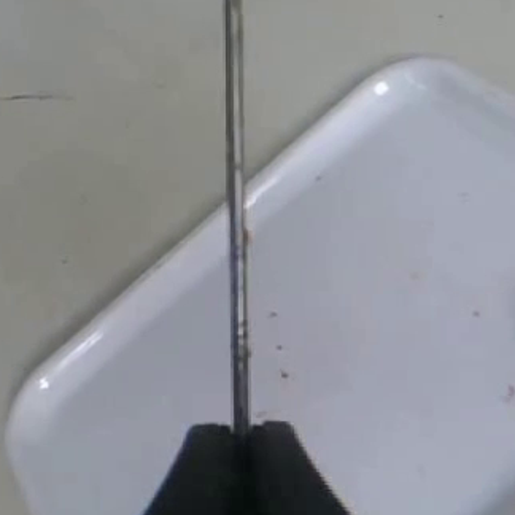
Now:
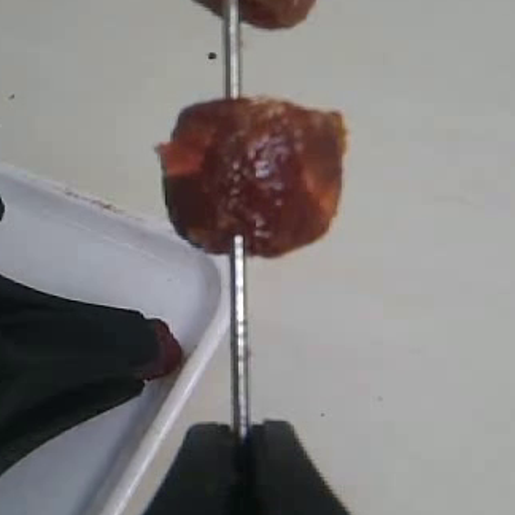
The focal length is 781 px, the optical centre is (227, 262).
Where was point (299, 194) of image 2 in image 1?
moved
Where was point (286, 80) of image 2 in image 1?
out of view
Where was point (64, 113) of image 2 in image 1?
out of view
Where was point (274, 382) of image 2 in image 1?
out of view
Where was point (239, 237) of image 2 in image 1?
moved
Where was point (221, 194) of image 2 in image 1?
moved
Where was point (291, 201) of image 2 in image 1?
moved
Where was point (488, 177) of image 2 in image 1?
out of view
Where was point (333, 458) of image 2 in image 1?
out of view
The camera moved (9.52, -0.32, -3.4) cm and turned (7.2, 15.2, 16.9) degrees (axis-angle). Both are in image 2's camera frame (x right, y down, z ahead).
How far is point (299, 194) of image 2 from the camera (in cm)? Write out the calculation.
In image 1: it moved, so can't triangulate
Depth ≈ 10.1 cm
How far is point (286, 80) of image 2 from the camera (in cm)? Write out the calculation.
In image 1: out of view, so can't triangulate
Depth ≈ 35.7 cm
